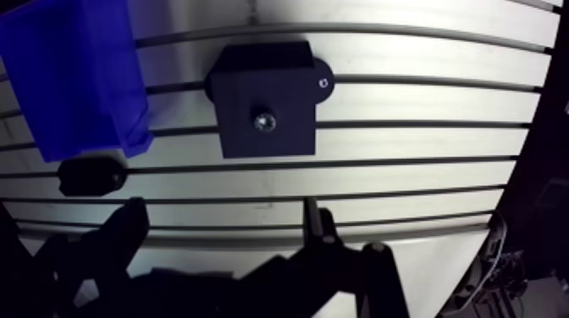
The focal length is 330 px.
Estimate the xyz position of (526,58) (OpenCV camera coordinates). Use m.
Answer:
(0.266, -0.119, 0.263)

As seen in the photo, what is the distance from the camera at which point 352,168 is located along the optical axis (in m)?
0.36

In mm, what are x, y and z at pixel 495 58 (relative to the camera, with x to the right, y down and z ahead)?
(221, -113, 267)

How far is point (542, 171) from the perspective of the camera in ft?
5.27

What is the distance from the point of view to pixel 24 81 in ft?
0.69

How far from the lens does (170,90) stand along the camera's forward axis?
11.92 inches

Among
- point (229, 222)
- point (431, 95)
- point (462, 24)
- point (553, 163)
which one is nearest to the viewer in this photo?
point (462, 24)

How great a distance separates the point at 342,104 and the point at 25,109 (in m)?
0.30

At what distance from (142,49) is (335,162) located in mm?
235

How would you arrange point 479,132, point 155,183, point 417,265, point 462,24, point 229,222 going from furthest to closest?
point 417,265
point 229,222
point 155,183
point 479,132
point 462,24

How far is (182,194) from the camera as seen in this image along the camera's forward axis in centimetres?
38.2

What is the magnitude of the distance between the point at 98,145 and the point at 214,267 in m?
0.25

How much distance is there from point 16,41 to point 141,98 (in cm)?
13.9

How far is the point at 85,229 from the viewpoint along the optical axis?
1.413ft

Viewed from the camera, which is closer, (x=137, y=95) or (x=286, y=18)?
(x=286, y=18)

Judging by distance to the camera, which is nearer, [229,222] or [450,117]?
[450,117]

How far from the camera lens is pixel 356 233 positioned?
0.43 meters

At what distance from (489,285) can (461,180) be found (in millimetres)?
2223

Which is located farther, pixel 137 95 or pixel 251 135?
pixel 137 95

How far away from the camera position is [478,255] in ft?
1.53

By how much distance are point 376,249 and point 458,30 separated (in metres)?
0.25

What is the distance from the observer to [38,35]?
0.22m

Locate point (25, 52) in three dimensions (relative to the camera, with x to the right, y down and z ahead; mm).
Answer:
(-226, -103, 207)
